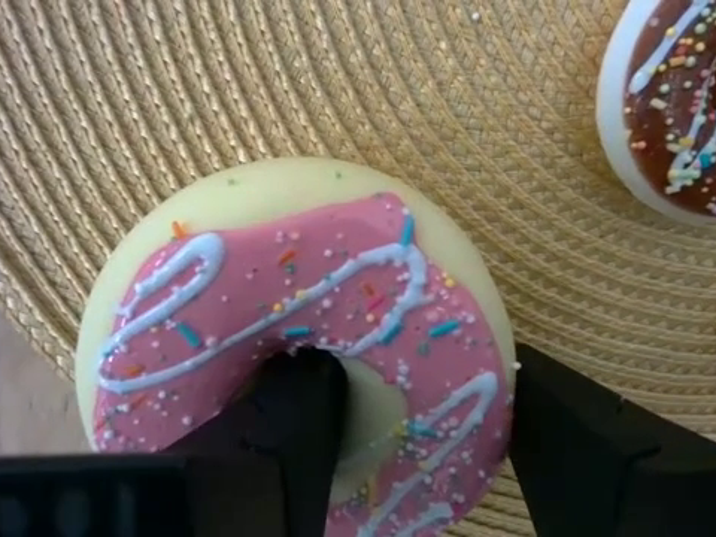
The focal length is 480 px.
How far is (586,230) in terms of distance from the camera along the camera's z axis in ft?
0.34

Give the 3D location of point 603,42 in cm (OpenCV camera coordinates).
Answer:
(4.9, -4.5, 9.4)

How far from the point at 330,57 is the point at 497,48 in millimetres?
33

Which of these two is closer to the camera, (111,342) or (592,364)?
(111,342)

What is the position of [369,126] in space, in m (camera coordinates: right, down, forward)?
(0.002, -0.029, 0.099)

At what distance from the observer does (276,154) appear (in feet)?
0.33

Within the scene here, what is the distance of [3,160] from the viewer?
0.10 meters

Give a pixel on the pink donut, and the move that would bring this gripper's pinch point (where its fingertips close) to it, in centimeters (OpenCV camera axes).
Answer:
(300, 322), offset (-2.4, -1.1, -3.2)

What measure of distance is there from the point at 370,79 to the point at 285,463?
73 mm

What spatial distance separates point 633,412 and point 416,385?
3.2 cm

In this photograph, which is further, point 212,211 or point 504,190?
point 504,190

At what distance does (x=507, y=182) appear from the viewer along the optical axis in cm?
10.0

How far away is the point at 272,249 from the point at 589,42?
75 millimetres

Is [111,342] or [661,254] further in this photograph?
[661,254]

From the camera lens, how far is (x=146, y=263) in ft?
0.25

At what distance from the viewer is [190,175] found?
10.2 cm

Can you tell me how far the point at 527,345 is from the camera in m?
0.10

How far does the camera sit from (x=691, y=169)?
0.265ft
